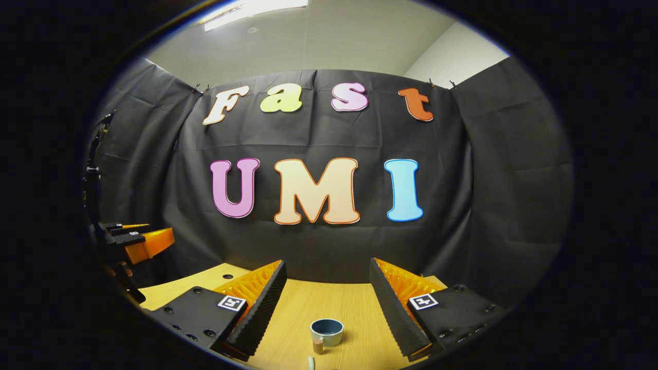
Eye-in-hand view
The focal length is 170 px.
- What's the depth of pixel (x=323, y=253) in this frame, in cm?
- I'd say 65.2 cm.
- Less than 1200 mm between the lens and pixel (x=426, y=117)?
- Yes
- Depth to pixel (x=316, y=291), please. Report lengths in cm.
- Estimated at 56.0 cm.
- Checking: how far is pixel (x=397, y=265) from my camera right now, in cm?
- About 61.9 cm from the camera.
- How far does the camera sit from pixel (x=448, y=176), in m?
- Roughly 0.653 m from the viewpoint.
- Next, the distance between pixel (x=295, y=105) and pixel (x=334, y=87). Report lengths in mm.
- Straight line: 283 mm.
